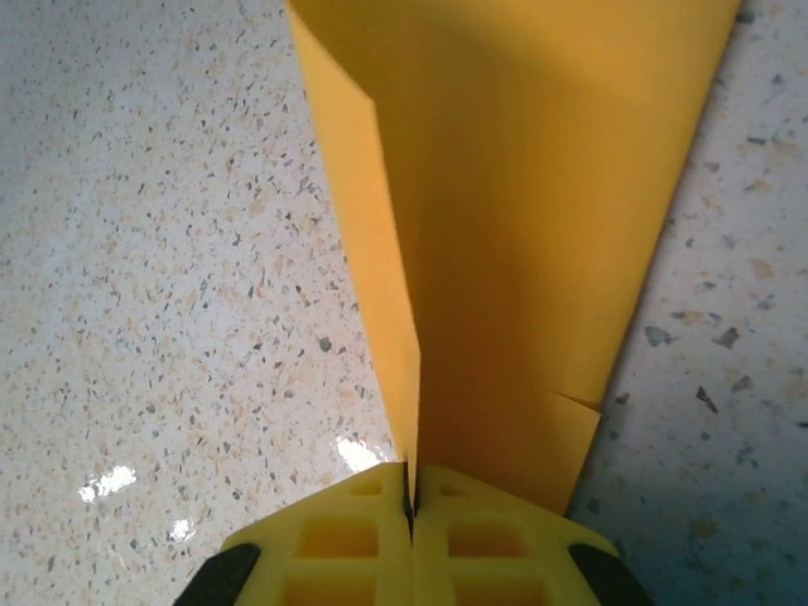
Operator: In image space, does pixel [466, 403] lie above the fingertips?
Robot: Yes.
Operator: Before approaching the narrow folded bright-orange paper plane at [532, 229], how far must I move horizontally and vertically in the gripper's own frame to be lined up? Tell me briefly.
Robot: Go 2.1 cm right and 4.6 cm up.
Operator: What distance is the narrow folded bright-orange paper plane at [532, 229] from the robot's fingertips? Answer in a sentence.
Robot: The Euclidean distance from the gripper fingertips to the narrow folded bright-orange paper plane at [532, 229] is 5.3 cm.
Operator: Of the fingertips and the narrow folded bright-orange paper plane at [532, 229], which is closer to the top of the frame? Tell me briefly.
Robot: The narrow folded bright-orange paper plane at [532, 229] is closer to the top edge than the fingertips.
